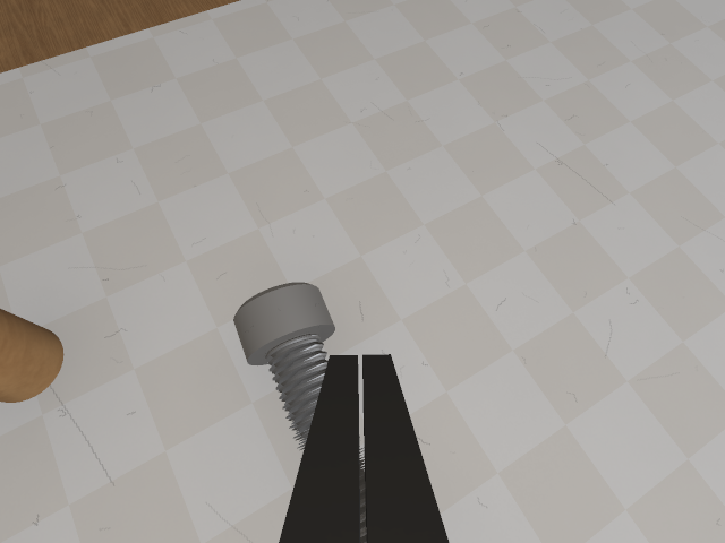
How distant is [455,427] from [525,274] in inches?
2.71

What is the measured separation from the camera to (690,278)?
18.2 cm

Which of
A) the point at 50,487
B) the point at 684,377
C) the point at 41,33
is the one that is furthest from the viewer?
the point at 41,33

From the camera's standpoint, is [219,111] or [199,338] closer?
[199,338]

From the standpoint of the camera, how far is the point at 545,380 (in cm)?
16.1

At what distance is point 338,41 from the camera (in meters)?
0.224

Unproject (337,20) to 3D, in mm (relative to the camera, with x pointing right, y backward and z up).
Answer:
(-14, -230, 135)

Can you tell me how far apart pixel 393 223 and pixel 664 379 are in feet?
0.396

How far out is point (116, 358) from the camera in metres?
0.154

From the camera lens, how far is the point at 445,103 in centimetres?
21.2

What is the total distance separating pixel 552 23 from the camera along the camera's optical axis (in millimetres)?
241

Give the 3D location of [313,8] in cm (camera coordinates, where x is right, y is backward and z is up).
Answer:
(-2.7, -23.3, 14.3)

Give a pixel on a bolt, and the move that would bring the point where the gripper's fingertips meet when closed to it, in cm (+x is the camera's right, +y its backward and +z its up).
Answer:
(292, 352), offset (-2.1, -3.9, -0.1)

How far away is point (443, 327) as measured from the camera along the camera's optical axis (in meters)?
0.166

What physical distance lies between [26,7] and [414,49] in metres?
1.777

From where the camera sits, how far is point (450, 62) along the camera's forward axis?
0.223 meters

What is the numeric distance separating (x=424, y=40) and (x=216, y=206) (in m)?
0.143

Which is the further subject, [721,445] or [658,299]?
[658,299]
